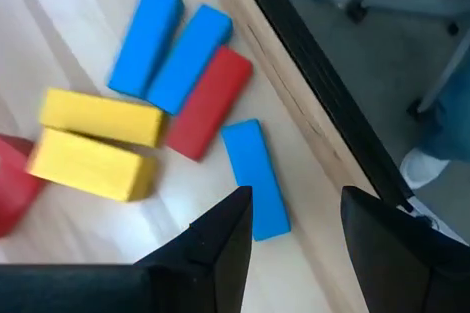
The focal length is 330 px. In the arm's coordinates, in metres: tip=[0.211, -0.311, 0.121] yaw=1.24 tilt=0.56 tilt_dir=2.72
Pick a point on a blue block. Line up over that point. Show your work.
Blue block: at (242, 135)
Where the gripper would land: (272, 208)
Error right in the picture ≈ -0.019 m
Error up in the picture ≈ 0.046 m
Picture right, in the arm's axes = (cos(yaw), sin(yaw)) = (cos(1.24), sin(1.24)) = (0.325, 0.946)
Picture up, in the arm's axes = (-sin(yaw), cos(yaw)) = (-0.946, 0.325)
Move = error right · picture right + error up · picture up = -0.019 · (0.325, 0.946) + 0.046 · (-0.946, 0.325) = (-0.050, -0.003) m
New position = tip + move = (0.211, -0.311) + (-0.050, -0.003) = (0.161, -0.314) m
Distance to move = √((-0.050)² + (-0.003)²) = 0.050 m
Lined up before moving (within 0.02 m)? 0.050 ≥ 0.02, so no
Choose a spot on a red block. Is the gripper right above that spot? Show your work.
Red block: at (199, 120)
Where the gripper would land: (272, 208)
Error right in the picture ≈ -0.048 m
Error up in the picture ≈ 0.056 m
Picture right, in the arm's axes = (cos(yaw), sin(yaw)) = (cos(1.24), sin(1.24)) = (0.325, 0.946)
Picture up, in the arm's axes = (-sin(yaw), cos(yaw)) = (-0.946, 0.325)
Move = error right · picture right + error up · picture up = -0.048 · (0.325, 0.946) + 0.056 · (-0.946, 0.325) = (-0.069, -0.027) m
New position = tip + move = (0.211, -0.311) + (-0.069, -0.027) = (0.142, -0.338) m
Distance to move = √((-0.069)² + (-0.027)²) = 0.074 m
Lined up (within 0.02 m)? 0.074 ≥ 0.02, so no
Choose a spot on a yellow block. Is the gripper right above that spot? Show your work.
Yellow block: at (75, 161)
Where the gripper would land: (272, 208)
Error right in the picture ≈ -0.116 m
Error up in the picture ≈ 0.026 m
Picture right, in the arm's axes = (cos(yaw), sin(yaw)) = (cos(1.24), sin(1.24)) = (0.325, 0.946)
Picture up, in the arm's axes = (-sin(yaw), cos(yaw)) = (-0.946, 0.325)
Move = error right · picture right + error up · picture up = -0.116 · (0.325, 0.946) + 0.026 · (-0.946, 0.325) = (-0.062, -0.101) m
New position = tip + move = (0.211, -0.311) + (-0.062, -0.101) = (0.149, -0.412) m
Distance to move = √((-0.062)² + (-0.101)²) = 0.119 m
Lined up (within 0.02 m)? 0.119 ≥ 0.02, so no
